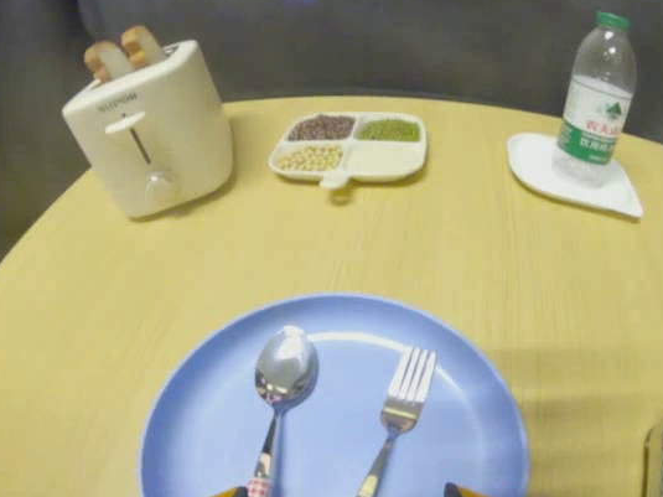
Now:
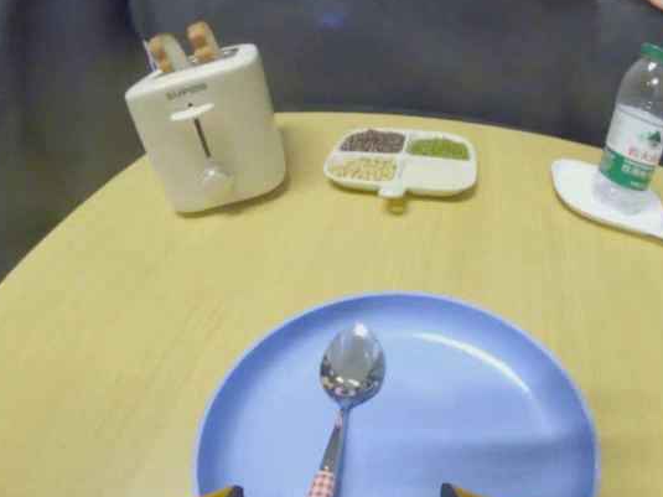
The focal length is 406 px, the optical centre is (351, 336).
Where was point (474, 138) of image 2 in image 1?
[426, 116]
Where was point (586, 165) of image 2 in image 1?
[546, 138]
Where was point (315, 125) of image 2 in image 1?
[265, 114]
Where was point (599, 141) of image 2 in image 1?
[558, 113]
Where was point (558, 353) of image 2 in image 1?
[502, 344]
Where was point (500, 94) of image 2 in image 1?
[456, 69]
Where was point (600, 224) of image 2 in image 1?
[558, 202]
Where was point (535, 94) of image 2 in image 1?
[494, 67]
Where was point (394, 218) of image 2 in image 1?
[339, 208]
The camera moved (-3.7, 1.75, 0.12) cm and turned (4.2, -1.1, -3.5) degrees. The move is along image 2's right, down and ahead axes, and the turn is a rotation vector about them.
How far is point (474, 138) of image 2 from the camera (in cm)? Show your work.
Match in image 1: (426, 116)
Lens distortion: too large to triangulate
Estimated depth ≈ 46.3 cm
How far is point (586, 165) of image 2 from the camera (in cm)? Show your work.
Match in image 1: (546, 138)
Lens distortion: too large to triangulate
Estimated depth ≈ 39.8 cm
